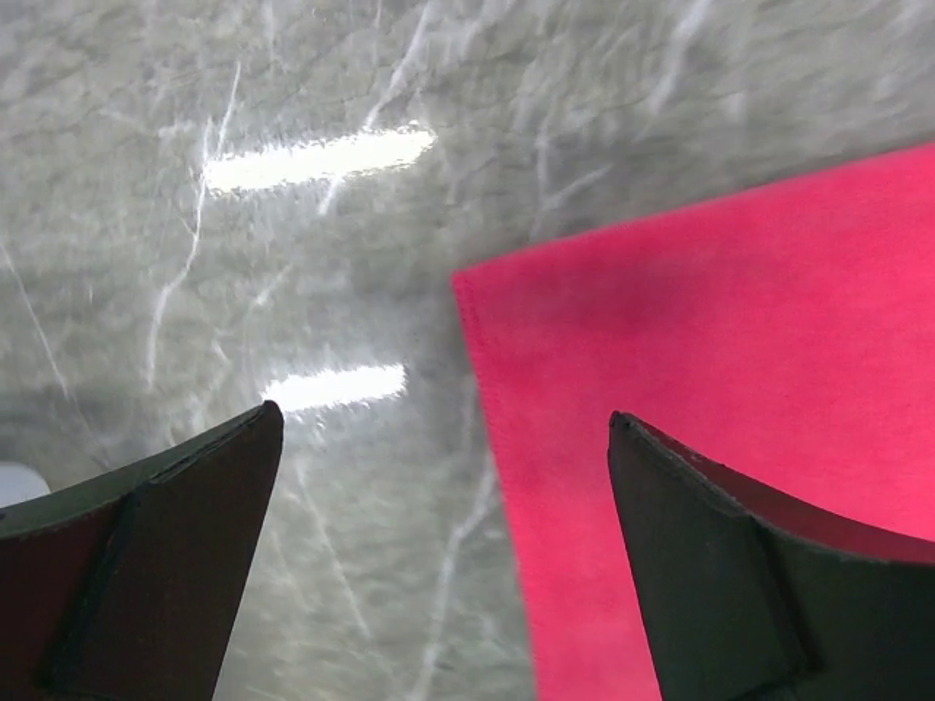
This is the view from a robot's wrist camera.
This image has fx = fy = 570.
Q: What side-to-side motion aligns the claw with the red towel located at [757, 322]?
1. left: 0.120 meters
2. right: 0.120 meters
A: 2
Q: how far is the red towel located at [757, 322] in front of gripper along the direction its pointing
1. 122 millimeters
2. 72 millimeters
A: 2
